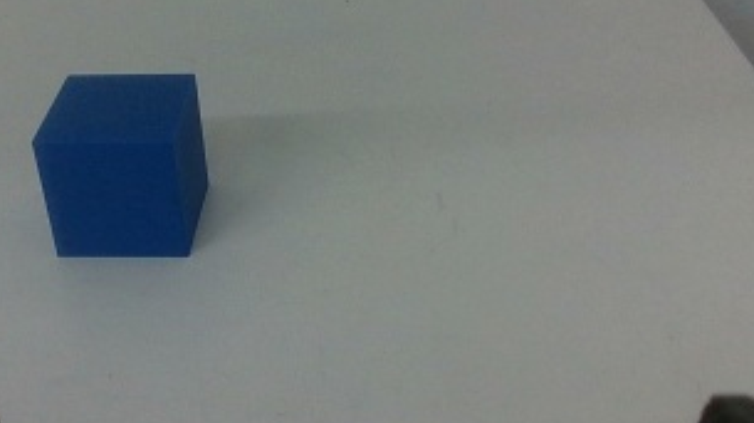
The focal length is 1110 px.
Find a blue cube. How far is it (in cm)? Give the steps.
Position in the image: (117, 144)
Edges: (119, 75), (119, 256)
Apparent size = 256 - 75 = 181 px
Real size ≈ 6.8 cm
Distance from the camera = focal length * real size / apparent size = 1110 * 6.8 / 181 = 41.7 cm
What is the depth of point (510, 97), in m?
0.50
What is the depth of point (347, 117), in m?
0.49
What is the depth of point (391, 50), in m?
0.55
